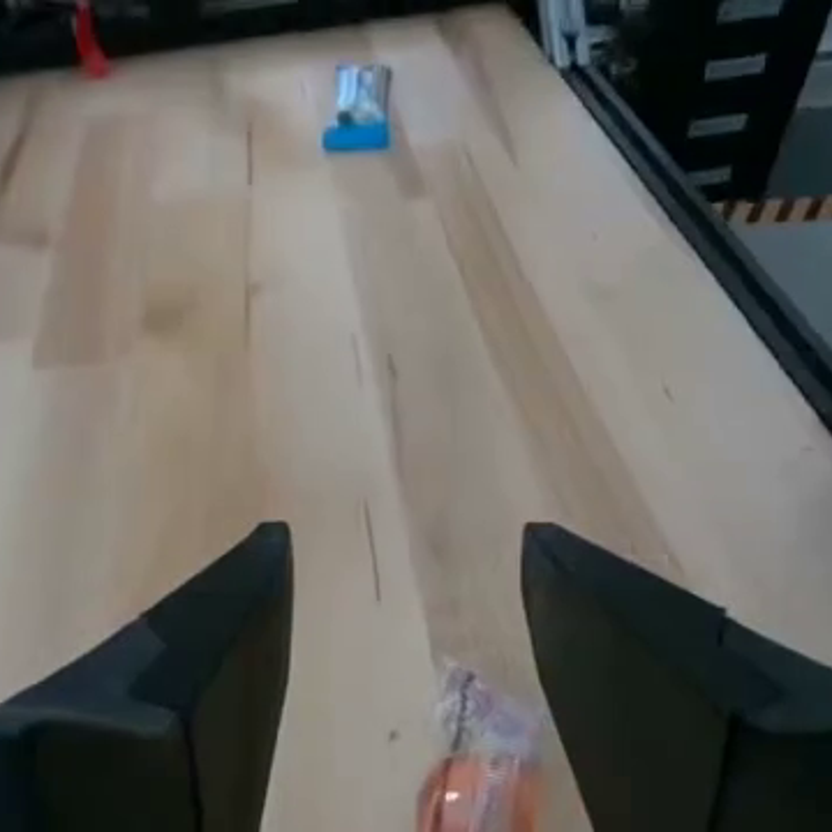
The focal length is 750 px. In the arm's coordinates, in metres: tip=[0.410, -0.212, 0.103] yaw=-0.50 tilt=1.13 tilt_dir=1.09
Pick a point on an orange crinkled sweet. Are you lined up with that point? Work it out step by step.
Orange crinkled sweet: pixel (470, 782)
Going straight down, the gripper lands at: (407, 794)
Offset right in the image ≈ 0.015 m
Offset up in the image ≈ 0.001 m
Image right, in the arm's axes = (cos(yaw), sin(yaw)) = (cos(-0.50), sin(-0.50)) = (0.878, -0.479)
Image up, in the arm's axes = (-sin(yaw), cos(yaw)) = (0.479, 0.878)
Move = offset right * image right + offset up * image up = 0.015 * (0.878, -0.479) + 0.001 * (0.479, 0.878) = (0.014, -0.006) m
New position = tip + move = (0.410, -0.212) + (0.014, -0.006) = (0.424, -0.218) m
Length of the move = sqrt(0.014^2 + (-0.006)^2) = 0.015 m
Lined up (within 0.02 m)? 0.015 < 0.02, so yes
